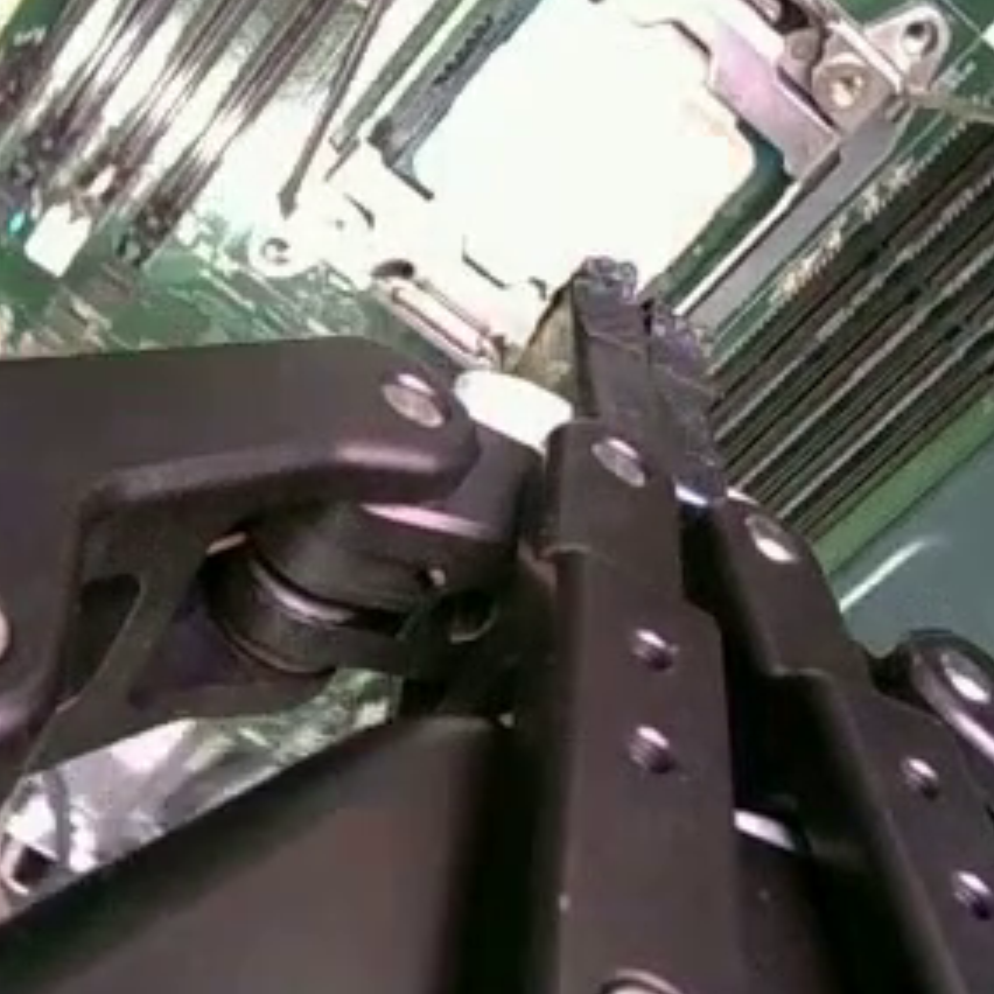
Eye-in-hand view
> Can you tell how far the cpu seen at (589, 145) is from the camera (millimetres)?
Around 217 millimetres.
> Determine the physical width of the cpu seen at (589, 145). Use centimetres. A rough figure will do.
It's about 5 centimetres across.
